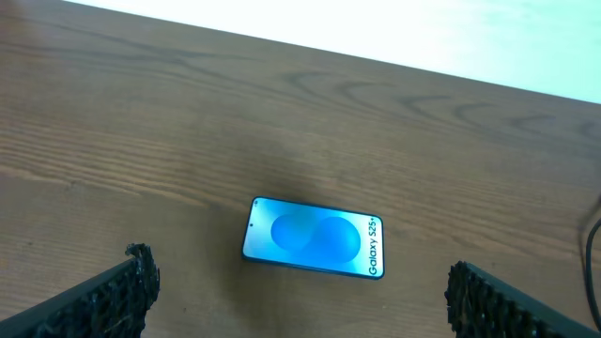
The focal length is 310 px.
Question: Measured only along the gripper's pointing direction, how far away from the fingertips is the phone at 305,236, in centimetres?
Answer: Approximately 20.4 centimetres.

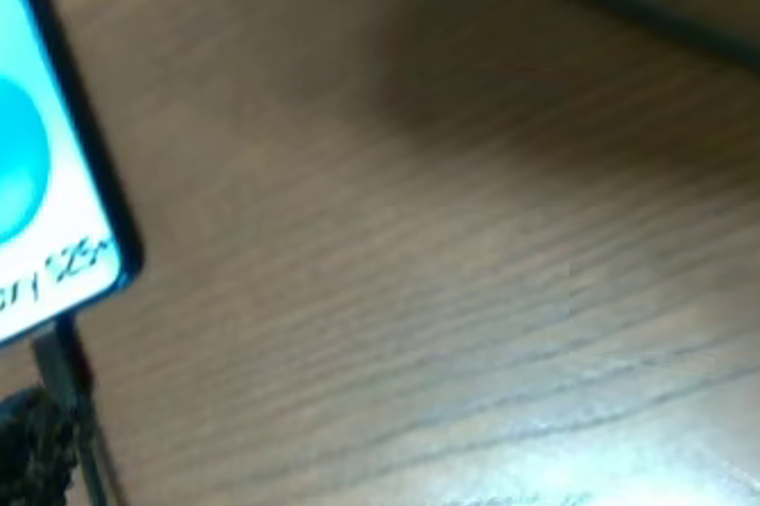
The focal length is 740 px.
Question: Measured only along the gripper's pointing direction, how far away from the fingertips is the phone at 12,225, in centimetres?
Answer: Approximately 12.0 centimetres.

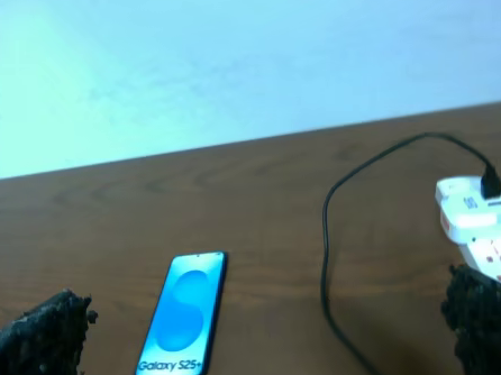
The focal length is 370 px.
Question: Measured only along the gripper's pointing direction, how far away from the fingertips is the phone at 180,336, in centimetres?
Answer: Approximately 20.5 centimetres.

